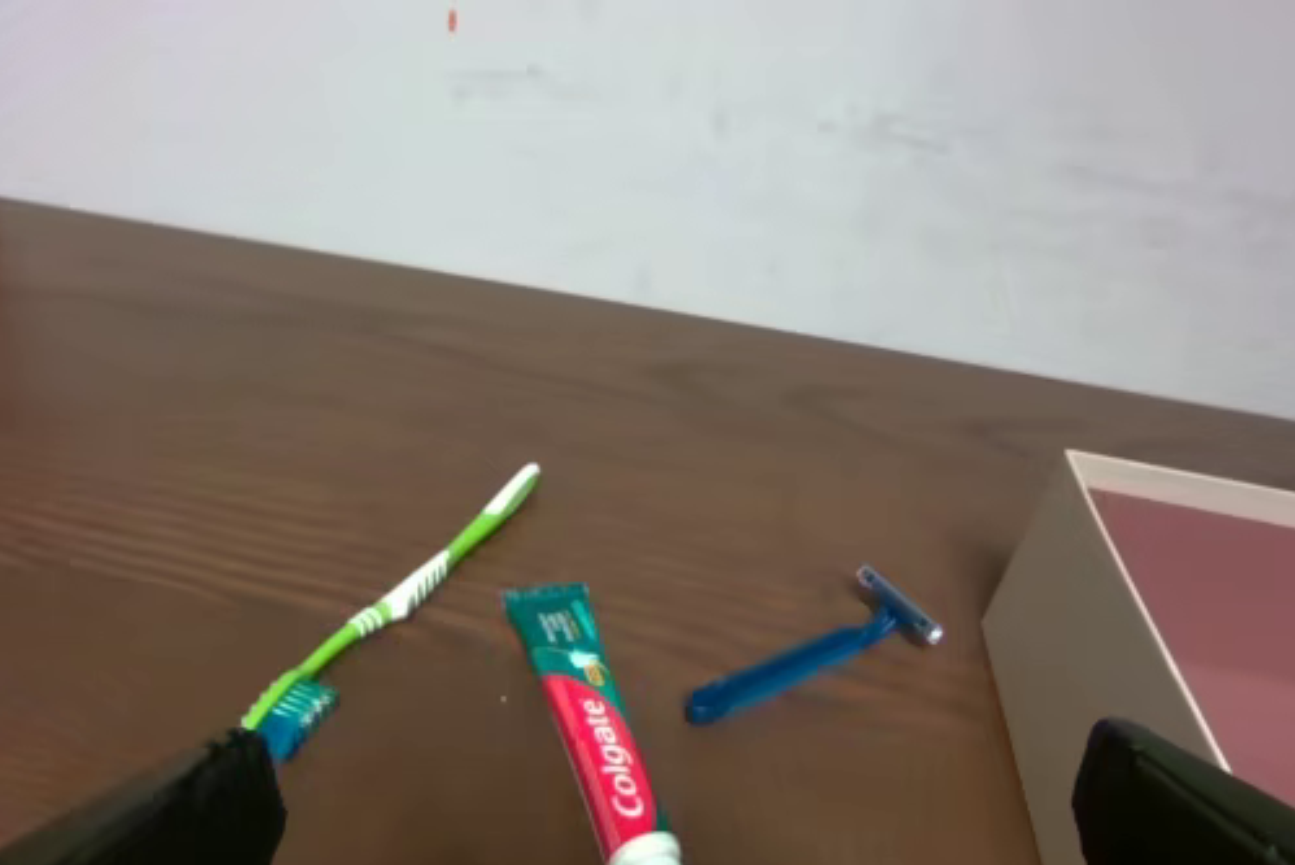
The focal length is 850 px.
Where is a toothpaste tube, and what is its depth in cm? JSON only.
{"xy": [551, 611], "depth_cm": 32.4}
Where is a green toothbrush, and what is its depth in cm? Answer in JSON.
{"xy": [291, 710], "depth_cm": 27.4}
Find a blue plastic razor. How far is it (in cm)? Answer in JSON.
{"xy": [764, 679], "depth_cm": 31.8}
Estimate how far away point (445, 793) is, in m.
0.27
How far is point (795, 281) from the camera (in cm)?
58.9
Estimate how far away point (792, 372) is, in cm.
55.8
